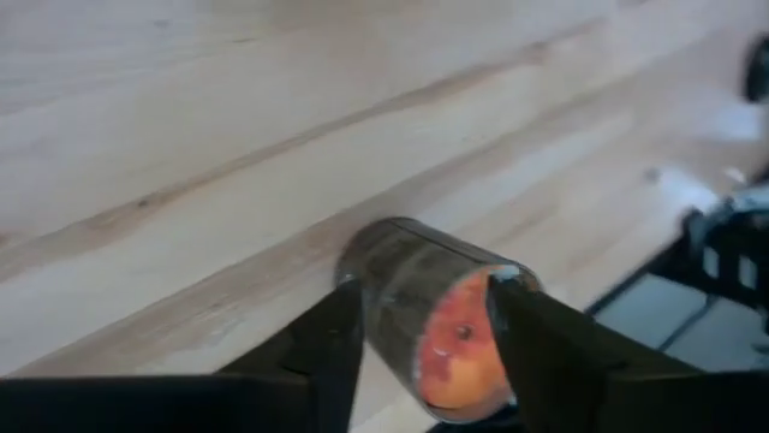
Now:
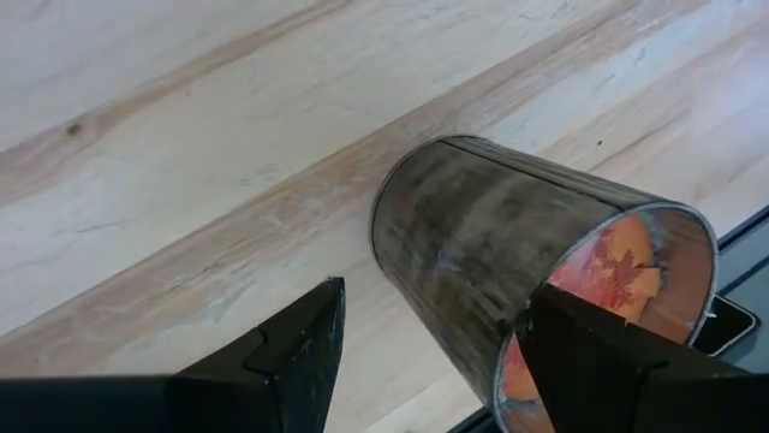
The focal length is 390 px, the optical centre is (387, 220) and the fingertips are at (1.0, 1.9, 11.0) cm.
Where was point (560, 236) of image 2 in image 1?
[447, 278]
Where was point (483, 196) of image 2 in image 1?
[411, 257]
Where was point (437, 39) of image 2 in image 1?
[386, 154]
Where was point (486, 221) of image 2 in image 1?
[411, 271]
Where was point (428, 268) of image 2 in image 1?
[375, 301]
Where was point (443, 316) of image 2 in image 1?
[382, 333]
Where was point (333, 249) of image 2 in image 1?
[304, 296]
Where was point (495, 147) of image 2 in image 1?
[422, 226]
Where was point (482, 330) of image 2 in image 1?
[405, 335]
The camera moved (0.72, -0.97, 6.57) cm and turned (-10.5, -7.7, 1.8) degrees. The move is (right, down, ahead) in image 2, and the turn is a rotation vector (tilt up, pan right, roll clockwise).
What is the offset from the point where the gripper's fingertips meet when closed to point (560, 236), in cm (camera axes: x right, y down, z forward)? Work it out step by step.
In image 1: (447, 278)
Lens distortion: small
Corrected for the turn = (447, 278) rotated by (10.5, 7.7, -1.8) degrees = (502, 204)
Shift in x = 502 - 560 = -58 px
Pixels from centre = 502 - 387 = 115 px
Depth = (focal length × move right - pixels from centre × move ahead) / shift = (390 × 0.72 - 115 × 6.57) / (-58) = (280.8 - 755.55) / (-58) = -474.75 / (-58) = 8.2 cm
Right of the camera = (x - centre x) × depth / focal length = (560 - 387) × 8.2 / 390 = 3.6 cm
Down from the camera = (y - centre y) × depth / focal length = (236 - 220) × 8.2 / 390 = 0.3 cm
Offset = (right, down, depth) - fingertips = (3.6, 0.3, 8.2) - (1.0, 1.9, 11.0) = (2.6, -1.6, -2.8) cm
Is that point where the fingertips would close? no
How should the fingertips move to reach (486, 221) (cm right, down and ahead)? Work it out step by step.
In image 1: (411, 271)
Lens distortion: small
Corrected for the turn = (411, 271) rotated by (10.5, 7.7, -1.8) degrees = (465, 198)
Shift in y = 198 - 221 = -23 px
Pixels from centre = 198 - 220 = -22 px
Depth = (focal length × move down - pixels from centre × move ahead) / shift = (390 × (-0.97) - (-22) × 6.57) / (-23) = (-378.3 - (-144.54)) / (-23) = -233.76 / (-23) = 10.2 cm
Right of the camera = (x - centre x) × depth / focal length = (486 - 387) × 10.2 / 390 = 2.6 cm
Down from the camera = (y - centre y) × depth / focal length = (221 - 220) × 10.2 / 390 = 0.0 cm
Offset = (right, down, depth) - fingertips = (2.6, 0.0, 10.2) - (1.0, 1.9, 11.0) = (1.6, -1.9, -0.8) cm
Is that point where the fingertips would close? no
